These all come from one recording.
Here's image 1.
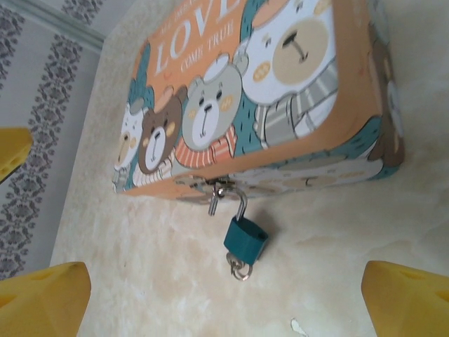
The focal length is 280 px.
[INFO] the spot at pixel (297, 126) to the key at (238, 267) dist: 127 mm
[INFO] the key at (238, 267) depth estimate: 187 mm
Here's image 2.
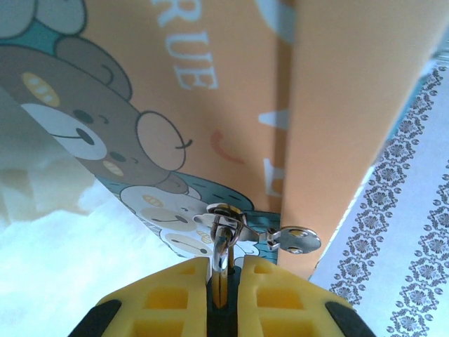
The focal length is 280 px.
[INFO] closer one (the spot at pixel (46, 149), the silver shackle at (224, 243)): the silver shackle at (224, 243)
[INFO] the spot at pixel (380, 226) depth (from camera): 636 mm
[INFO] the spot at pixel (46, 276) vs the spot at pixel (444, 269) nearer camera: the spot at pixel (46, 276)
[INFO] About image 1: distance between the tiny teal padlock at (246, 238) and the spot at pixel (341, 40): 114 mm
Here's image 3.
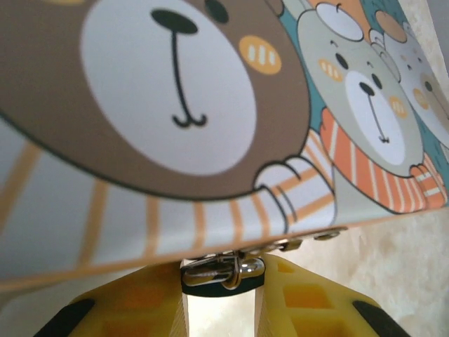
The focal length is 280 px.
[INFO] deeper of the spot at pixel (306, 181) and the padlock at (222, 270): the padlock at (222, 270)
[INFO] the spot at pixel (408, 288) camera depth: 260 mm
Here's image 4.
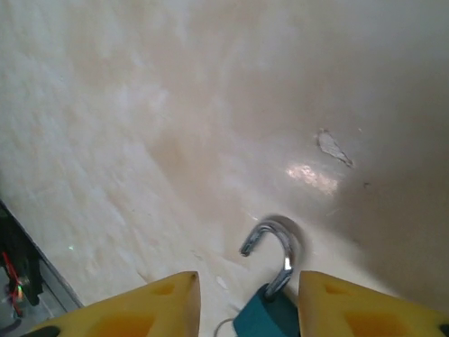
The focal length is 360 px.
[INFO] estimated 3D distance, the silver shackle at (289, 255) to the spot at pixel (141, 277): 114 mm
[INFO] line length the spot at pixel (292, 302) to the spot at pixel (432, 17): 95 mm
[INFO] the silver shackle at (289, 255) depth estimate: 115 mm
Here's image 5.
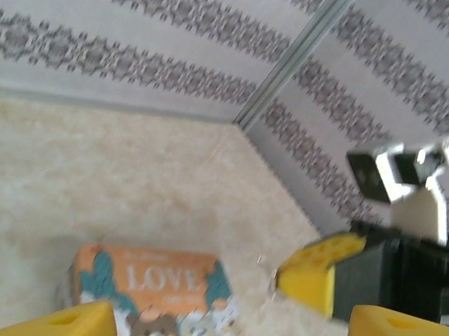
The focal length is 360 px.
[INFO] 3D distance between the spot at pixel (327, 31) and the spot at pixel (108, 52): 502 mm
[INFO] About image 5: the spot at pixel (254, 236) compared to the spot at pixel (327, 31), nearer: the spot at pixel (254, 236)
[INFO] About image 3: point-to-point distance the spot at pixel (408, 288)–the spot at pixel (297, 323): 272 mm
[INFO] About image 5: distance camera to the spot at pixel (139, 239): 485 mm
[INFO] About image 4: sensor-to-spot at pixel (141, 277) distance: 202 mm
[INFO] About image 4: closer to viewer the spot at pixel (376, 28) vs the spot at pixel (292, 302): the spot at pixel (376, 28)
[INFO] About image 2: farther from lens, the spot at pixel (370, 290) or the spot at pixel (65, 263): the spot at pixel (370, 290)
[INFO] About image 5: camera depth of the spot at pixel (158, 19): 633 mm
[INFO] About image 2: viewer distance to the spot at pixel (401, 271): 610 mm
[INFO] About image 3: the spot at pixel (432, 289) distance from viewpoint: 289 mm
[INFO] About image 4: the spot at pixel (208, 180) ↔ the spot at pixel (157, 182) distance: 37 mm
